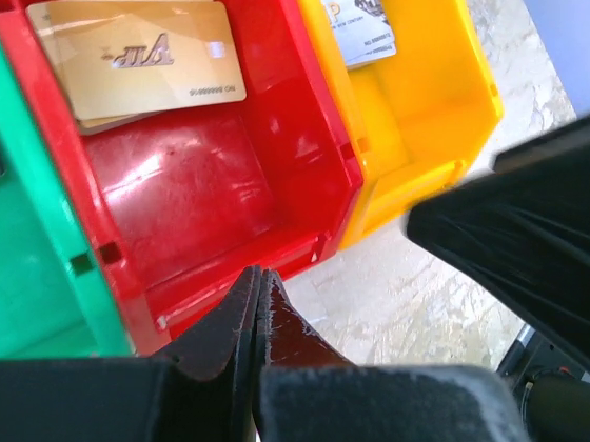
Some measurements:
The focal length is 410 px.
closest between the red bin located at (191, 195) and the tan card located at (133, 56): the tan card
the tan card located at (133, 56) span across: 5.3 centimeters
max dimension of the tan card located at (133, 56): 8.5 centimeters
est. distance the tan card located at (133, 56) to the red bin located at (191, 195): 7.8 centimeters
